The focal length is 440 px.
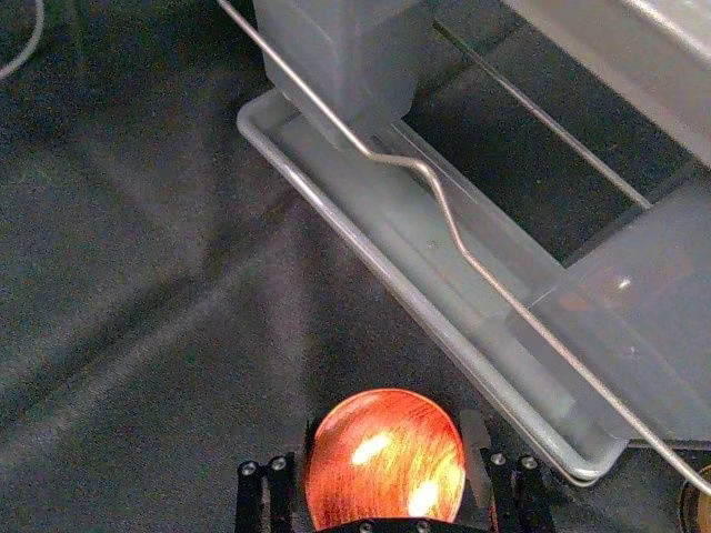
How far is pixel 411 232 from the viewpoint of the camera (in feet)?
0.711

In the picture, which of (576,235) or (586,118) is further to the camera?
(586,118)

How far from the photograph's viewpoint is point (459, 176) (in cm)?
22.4

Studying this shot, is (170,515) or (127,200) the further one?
(127,200)

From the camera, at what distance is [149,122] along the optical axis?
23.9cm

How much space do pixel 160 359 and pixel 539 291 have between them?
0.535ft

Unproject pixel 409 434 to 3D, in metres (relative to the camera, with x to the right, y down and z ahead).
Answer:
(0.019, 0.059, 0.154)

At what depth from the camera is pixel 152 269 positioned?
0.698 feet

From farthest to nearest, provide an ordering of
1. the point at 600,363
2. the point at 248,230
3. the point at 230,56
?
the point at 230,56, the point at 248,230, the point at 600,363

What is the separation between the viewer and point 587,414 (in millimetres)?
182

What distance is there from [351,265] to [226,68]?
0.142m

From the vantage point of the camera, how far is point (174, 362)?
0.199 meters

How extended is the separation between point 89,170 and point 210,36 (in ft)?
0.354

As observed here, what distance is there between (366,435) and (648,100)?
12.9 cm

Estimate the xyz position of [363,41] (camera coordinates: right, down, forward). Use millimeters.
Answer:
(3, -71, 136)

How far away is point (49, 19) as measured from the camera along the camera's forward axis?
10.10 inches

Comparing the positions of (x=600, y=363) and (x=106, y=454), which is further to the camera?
(x=106, y=454)

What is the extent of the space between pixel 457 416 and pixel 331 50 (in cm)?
15.8

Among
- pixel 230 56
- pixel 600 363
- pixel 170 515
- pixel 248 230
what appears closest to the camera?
pixel 600 363

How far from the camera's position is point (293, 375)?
0.653 ft

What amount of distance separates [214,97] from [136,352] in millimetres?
145

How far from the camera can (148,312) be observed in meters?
0.206

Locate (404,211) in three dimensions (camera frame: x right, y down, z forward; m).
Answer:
(0.025, -0.028, 0.221)
